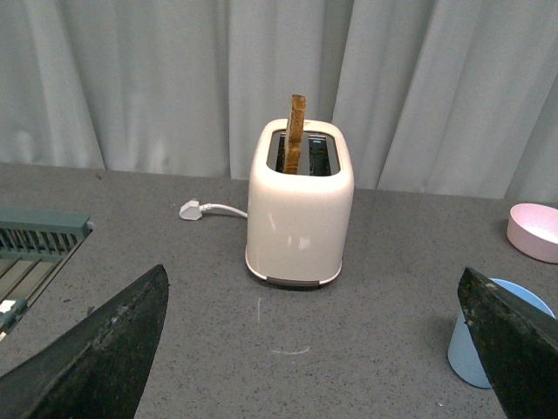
distance camera the slatted green rack at (35, 240)
(in millimeters) Number only.
592

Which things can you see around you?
I see a cream toaster with a brown slice in it, a slatted grey-green rack, a light blue cup and a pink round object.

Compared with the spot at (466, 287), is the spot at (184, 233) farther from the camera?
Yes

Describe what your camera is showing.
A rounded appliance with a brown slice sticking out of its top stands on a grey surface in front of a pale curtain, with a rack on the left and blue and pink items on the right.

How far back from the lens is the spot at (287, 227)? (in millimeters) Number only.
419

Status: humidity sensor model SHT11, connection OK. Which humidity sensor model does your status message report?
It reports SHT11.

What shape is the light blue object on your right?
It is roughly cylindrical, like a cup.

